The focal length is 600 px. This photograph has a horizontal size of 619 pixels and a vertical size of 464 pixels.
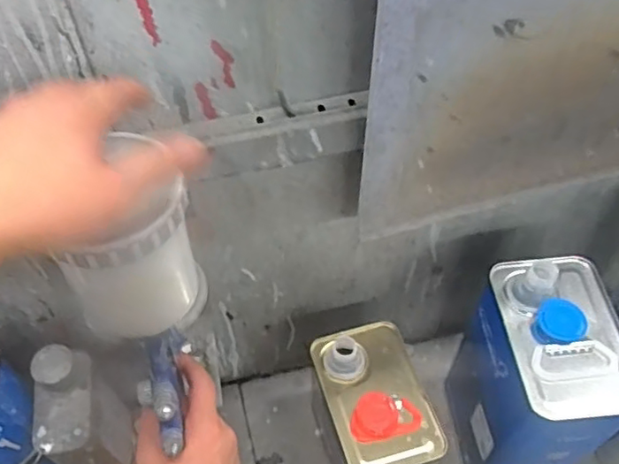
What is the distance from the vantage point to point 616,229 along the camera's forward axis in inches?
31.39

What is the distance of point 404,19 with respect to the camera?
401 millimetres

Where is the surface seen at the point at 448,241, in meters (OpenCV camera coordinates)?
(0.161, 0.014, 0.712)

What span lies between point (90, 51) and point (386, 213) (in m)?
0.277

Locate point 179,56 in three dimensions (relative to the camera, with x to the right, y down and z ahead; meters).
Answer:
(-0.094, -0.124, 0.445)

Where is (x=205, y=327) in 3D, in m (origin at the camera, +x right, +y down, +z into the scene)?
(-0.113, 0.105, 0.642)

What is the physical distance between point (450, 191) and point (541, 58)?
13.7cm

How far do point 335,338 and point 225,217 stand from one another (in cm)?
20.1

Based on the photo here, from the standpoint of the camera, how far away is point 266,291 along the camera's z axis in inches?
27.04

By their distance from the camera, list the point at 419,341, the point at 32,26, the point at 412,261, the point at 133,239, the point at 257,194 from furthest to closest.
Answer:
1. the point at 419,341
2. the point at 412,261
3. the point at 257,194
4. the point at 32,26
5. the point at 133,239

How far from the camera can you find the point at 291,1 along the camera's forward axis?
437 mm

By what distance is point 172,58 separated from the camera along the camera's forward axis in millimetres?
444

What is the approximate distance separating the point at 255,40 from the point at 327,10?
0.183 feet

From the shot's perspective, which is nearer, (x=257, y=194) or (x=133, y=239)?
(x=133, y=239)

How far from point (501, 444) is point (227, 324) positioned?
336 mm

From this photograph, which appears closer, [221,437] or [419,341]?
[221,437]

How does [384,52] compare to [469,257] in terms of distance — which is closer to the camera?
[384,52]

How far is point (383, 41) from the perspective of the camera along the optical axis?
40.9 cm

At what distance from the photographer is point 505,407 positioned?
59.2cm

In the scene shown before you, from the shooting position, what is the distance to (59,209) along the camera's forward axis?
0.270 meters

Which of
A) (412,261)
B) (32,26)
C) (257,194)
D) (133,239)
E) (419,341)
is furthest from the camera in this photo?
(419,341)

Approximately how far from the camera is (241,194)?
558 mm

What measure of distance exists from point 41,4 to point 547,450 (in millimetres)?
579
